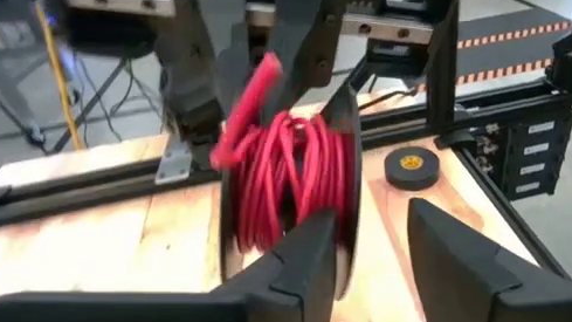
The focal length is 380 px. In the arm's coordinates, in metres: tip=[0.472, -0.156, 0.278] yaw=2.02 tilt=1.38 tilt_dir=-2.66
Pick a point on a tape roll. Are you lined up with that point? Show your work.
Tape roll: pixel (413, 166)
Where the gripper would land if lowered straight down: below the picture
Gap right in the picture ≈ 0.059 m
Gap up in the picture ≈ 0.361 m
Picture right, in the arm's axes = (cos(yaw), sin(yaw)) = (cos(2.02), sin(2.02)) = (-0.434, 0.901)
Picture up, in the arm's axes = (-sin(yaw), cos(yaw)) = (-0.901, -0.434)
Move = gap right × picture right + gap up × picture up = 0.059 × (-0.434, 0.901) + 0.361 × (-0.901, -0.434) = (-0.351, -0.104) m
Target = tip + move = (0.472, -0.156) + (-0.351, -0.104) = (0.121, -0.260) m
Distance to move = √((-0.351)² + (-0.104)²) = 0.366 m
Lined up (within 0.02 m)? 0.366 ≥ 0.02, so no
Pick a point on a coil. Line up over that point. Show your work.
Coil: pixel (287, 176)
Where the gripper would land if lowered straight down: below the picture
Gap right in the picture ≈ -0.025 m
Gap up in the picture ≈ 0.008 m
Picture right, in the arm's axes = (cos(yaw), sin(yaw)) = (cos(2.02), sin(2.02)) = (-0.434, 0.901)
Picture up, in the arm's axes = (-sin(yaw), cos(yaw)) = (-0.901, -0.434)
Move = gap right × picture right + gap up × picture up = -0.025 × (-0.434, 0.901) + 0.008 × (-0.901, -0.434) = (0.004, -0.026) m
Target = tip + move = (0.472, -0.156) + (0.004, -0.026) = (0.476, -0.182) m
Distance to move = √(0.004² + (-0.026)²) = 0.026 m
Already lined up (within 0.02 m)? 0.026 ≥ 0.02, so no
